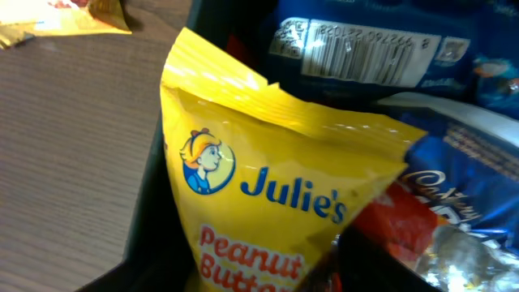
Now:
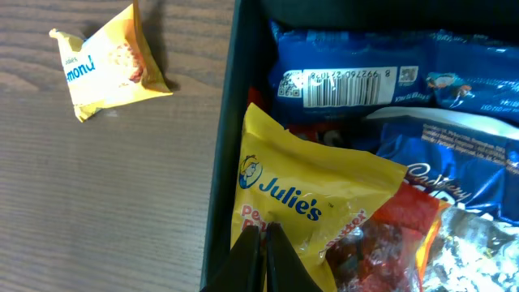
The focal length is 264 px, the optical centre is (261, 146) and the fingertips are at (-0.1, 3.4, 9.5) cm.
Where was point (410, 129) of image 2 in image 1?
[431, 126]
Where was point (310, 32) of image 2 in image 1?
out of view
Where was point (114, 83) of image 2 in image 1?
[48, 0]
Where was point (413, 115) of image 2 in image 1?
[436, 109]
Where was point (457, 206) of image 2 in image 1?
[459, 226]
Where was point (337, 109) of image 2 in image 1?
[345, 85]
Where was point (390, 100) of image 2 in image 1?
[416, 83]
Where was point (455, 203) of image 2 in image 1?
[457, 223]
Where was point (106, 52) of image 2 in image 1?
out of view
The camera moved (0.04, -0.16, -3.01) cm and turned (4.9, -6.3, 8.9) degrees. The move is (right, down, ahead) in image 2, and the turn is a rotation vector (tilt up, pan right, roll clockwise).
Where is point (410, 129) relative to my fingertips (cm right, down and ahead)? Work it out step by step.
In image 1: (431, 126)
Lens distortion: small
With the camera's turn undone = (431, 126) rotated by (-4.9, 6.3, -8.9) degrees = (470, 118)
Disparity in x = 470 − 410 = 60 px
Pixels from centre = 470 − 261 = 209 px
Depth = (focal length × move right − pixels from centre × move ahead) ÷ disparity = (264 × 0.04 − 209 × (-3.01)) ÷ 60 = (10.56 − (-629.09)) ÷ 60 = 639.65 ÷ 60 = 10.7 cm
Right of the camera = (x − centre x) × depth ÷ focal length = (410 − 261) × 10.7 ÷ 264 = 6.0 cm
Down from the camera = (y − centre y) × depth ÷ focal length = (129 − 146) × 10.7 ÷ 264 = -0.7 cm
Offset = (right, down, depth) − fingertips = (6.0, -0.7, 10.7) − (-0.1, 3.4, 9.5) = (6.1, -4.1, 1.2) cm
Between the fingers? no
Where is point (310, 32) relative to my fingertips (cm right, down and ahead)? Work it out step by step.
In image 1: out of view, so can't triangulate
Estimated depth ≈ 11.5 cm
Right of the camera = (x − centre x) × depth ÷ focal length = (310 − 261) × 11.5 ÷ 264 = 2.1 cm
Down from the camera = (y − centre y) × depth ÷ focal length = (32 − 146) × 11.5 ÷ 264 = -5.0 cm
Offset = (right, down, depth) − fingertips = (2.1, -5.0, 11.5) − (-0.1, 3.4, 9.5) = (2.2, -8.4, 2.0) cm
Between the fingers? no
